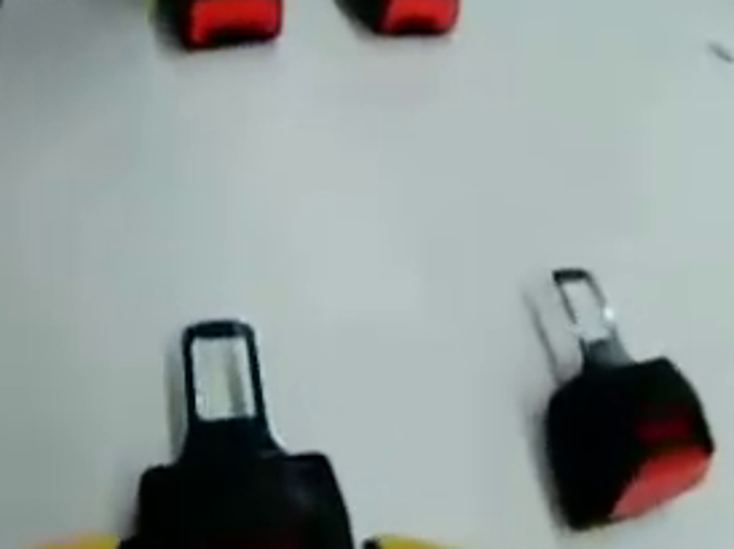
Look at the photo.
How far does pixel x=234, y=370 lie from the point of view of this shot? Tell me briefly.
Estimated at 159 millimeters.

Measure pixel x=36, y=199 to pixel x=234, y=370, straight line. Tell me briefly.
Around 100 millimeters, point to point.

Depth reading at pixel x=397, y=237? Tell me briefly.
205 millimeters.

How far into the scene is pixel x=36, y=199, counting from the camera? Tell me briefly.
Around 178 millimeters.

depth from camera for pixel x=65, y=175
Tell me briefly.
It's roughly 188 millimeters from the lens.

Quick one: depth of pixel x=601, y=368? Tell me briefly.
It's 171 millimeters away.

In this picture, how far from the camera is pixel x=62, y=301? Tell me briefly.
Somewhere near 158 millimeters.

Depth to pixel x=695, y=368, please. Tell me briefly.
Close to 206 millimeters.

